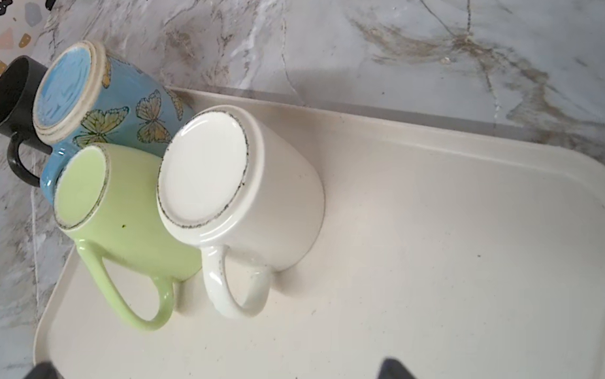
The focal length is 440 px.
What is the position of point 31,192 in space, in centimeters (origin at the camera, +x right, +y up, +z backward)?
(-33.4, -0.5, -49.1)

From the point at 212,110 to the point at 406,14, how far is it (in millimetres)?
155

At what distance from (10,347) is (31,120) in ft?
0.714

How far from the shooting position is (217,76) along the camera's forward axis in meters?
0.394

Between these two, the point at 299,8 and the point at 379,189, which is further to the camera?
the point at 299,8

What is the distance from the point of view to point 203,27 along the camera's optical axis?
42.5 cm

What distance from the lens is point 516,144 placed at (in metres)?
0.250

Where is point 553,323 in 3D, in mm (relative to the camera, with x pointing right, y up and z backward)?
(109, -54, -233)

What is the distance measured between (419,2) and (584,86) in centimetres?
11.2

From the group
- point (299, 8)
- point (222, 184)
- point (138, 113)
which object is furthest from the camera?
point (299, 8)

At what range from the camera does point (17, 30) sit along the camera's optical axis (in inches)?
25.62

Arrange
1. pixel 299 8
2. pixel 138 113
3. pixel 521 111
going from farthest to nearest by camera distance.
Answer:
pixel 299 8 > pixel 138 113 > pixel 521 111

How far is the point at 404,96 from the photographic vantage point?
0.303 meters

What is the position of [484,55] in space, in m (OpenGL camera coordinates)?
(0.107, 0.077, -0.286)

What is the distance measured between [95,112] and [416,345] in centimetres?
24.0

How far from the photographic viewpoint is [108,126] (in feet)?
0.984

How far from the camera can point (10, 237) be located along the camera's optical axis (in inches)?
19.04

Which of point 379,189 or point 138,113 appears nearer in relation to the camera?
point 379,189

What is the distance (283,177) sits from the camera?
0.257 meters

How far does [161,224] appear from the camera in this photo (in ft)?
0.934

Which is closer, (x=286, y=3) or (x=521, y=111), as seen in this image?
(x=521, y=111)

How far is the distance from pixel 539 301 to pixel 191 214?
0.174m

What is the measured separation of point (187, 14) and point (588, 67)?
34.7 cm
